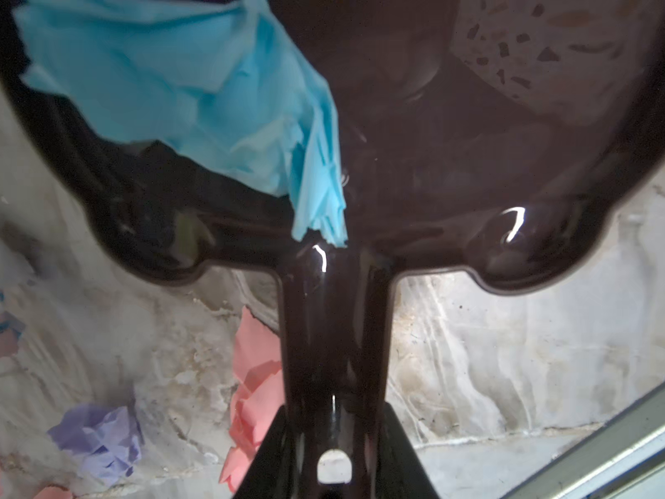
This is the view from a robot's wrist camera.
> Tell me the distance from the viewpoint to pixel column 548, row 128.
Estimated at 7.7 cm.
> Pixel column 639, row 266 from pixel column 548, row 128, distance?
Roughly 6.3 cm in a straight line.
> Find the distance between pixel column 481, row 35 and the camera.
Roughly 7.4 cm.
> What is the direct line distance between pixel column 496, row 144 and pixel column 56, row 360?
About 21.9 cm.
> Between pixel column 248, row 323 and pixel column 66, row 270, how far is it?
Around 8.7 cm, point to point.
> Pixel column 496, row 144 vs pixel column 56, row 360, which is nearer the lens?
Pixel column 496, row 144.
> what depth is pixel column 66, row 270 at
Maybe 12.5 cm.
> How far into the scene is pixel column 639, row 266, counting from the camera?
9.6 cm, roughly.
